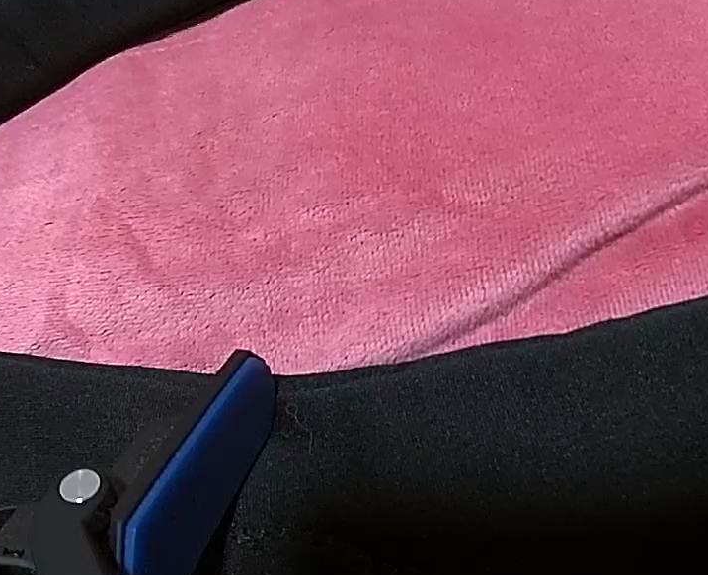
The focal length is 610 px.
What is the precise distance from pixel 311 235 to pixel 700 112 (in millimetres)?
107

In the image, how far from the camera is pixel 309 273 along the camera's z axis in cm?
13.9

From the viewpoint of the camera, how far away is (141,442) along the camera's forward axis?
9.1cm

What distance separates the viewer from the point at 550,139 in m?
0.14

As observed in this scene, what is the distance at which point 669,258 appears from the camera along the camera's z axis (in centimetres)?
12.0

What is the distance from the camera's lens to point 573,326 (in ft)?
0.40

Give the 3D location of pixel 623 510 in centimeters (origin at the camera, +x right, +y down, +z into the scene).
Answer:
(4.2, 3.8, 8.8)

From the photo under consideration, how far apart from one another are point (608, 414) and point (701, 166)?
7.4cm

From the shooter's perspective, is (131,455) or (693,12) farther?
(693,12)

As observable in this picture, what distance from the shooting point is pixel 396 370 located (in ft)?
0.36

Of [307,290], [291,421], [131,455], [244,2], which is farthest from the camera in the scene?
[244,2]

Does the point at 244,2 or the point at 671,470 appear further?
the point at 244,2

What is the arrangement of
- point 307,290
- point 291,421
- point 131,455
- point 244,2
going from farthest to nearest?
point 244,2 → point 307,290 → point 291,421 → point 131,455

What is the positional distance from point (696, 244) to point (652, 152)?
0.093ft

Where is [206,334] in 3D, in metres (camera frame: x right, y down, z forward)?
(-0.033, 0.011, 0.134)

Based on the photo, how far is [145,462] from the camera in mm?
86

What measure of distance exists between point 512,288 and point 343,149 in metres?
0.06

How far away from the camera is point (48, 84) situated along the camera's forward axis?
0.19 meters

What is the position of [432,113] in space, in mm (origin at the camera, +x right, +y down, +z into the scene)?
(20, -46, 157)

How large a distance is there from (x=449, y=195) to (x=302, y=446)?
0.07 meters

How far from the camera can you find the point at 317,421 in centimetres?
10.8

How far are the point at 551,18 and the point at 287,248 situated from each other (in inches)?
4.26

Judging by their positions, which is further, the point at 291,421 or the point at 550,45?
the point at 550,45
